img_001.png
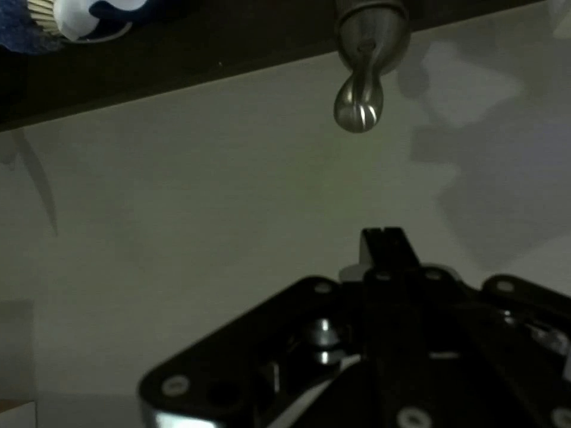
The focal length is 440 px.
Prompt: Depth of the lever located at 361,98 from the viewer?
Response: around 26.8 cm

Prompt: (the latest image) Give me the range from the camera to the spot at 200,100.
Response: around 46.1 cm

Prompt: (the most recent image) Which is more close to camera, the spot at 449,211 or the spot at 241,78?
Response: the spot at 449,211

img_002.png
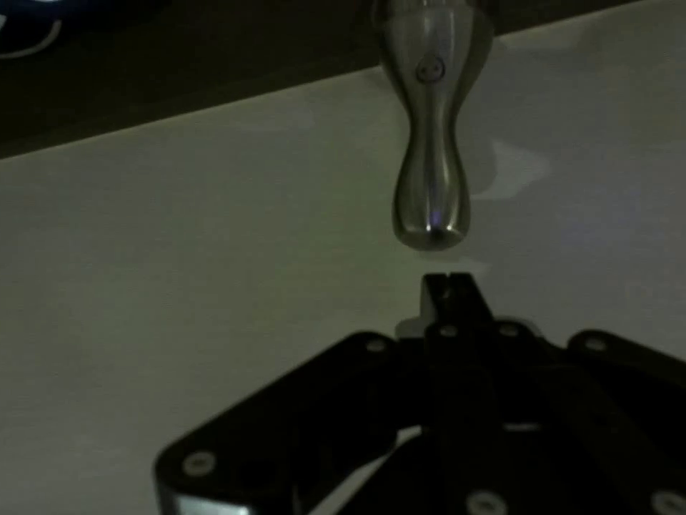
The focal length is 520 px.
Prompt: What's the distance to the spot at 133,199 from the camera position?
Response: around 37.3 cm

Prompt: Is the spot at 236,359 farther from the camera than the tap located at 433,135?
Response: yep

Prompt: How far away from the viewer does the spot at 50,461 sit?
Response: around 35.9 cm

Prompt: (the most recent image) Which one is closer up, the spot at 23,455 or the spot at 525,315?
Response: the spot at 525,315

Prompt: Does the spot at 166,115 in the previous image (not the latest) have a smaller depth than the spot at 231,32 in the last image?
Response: nope

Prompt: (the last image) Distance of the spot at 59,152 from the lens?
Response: around 39.9 cm

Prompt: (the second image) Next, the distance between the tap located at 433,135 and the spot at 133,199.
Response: around 25.8 cm

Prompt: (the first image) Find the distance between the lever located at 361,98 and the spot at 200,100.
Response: around 24.1 cm

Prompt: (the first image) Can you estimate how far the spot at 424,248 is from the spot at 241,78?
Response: around 24.7 cm

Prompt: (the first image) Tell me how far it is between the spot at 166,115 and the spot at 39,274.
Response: around 24.3 cm

